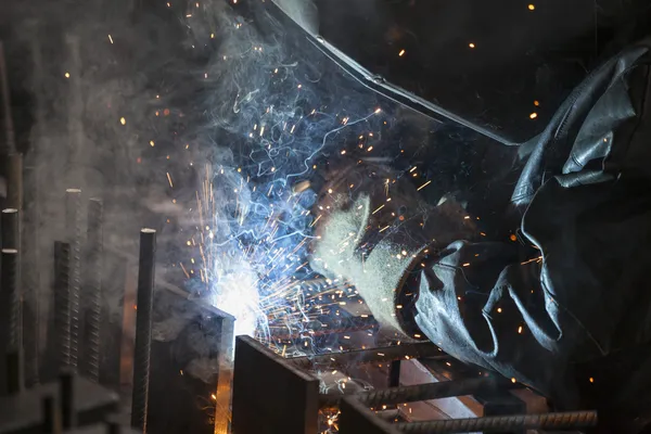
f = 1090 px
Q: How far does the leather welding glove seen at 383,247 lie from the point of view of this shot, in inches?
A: 49.5 inches.
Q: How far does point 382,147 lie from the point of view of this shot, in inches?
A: 57.3 inches.
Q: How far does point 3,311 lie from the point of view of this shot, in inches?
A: 36.5 inches.
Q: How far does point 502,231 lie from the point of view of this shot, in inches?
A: 46.5 inches.
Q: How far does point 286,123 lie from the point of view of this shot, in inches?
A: 61.4 inches.
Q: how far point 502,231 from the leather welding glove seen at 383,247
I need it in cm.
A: 14.9 centimeters.
